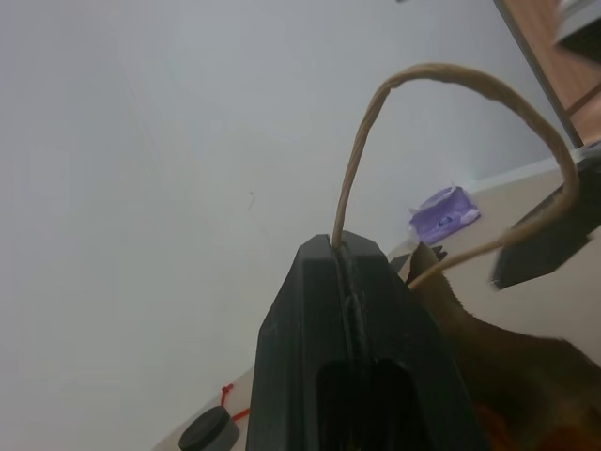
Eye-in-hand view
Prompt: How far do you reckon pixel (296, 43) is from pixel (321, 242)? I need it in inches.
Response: approx. 32.0 in

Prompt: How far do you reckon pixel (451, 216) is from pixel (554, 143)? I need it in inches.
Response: approx. 25.2 in

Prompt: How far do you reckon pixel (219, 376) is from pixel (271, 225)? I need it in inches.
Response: approx. 11.1 in

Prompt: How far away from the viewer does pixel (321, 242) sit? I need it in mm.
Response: approx. 89 mm

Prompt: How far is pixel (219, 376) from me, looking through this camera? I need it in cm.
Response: approx. 62.1 cm

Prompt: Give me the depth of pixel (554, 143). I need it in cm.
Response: approx. 7.7 cm

